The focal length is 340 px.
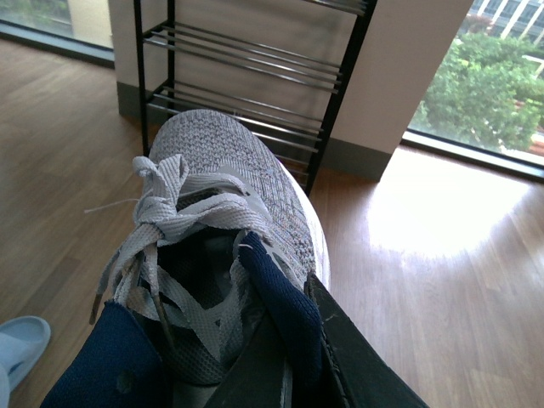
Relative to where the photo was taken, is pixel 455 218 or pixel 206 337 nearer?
pixel 206 337

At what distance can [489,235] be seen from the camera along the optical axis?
1.070 m

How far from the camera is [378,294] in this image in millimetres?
802

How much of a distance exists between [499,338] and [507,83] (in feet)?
3.204

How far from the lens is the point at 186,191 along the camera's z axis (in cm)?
13.4

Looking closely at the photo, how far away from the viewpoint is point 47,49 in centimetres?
143.0

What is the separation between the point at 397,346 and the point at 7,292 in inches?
30.79

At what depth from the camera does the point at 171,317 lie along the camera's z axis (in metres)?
0.106

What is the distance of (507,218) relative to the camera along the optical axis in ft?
3.825

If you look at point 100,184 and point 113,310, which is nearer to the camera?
point 113,310

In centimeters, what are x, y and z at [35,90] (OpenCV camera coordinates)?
(-84.1, -41.8, 119.0)

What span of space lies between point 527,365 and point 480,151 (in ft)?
3.239

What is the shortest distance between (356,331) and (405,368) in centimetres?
71.9

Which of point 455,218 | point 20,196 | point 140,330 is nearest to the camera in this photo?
point 140,330

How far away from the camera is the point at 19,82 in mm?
1208

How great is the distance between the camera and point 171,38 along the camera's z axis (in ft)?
2.944

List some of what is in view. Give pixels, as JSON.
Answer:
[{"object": "grey knit sneaker", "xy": [225, 195]}, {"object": "shoe rack", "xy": [255, 69]}]

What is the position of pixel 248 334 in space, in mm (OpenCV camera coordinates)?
(-6, 33, 88)
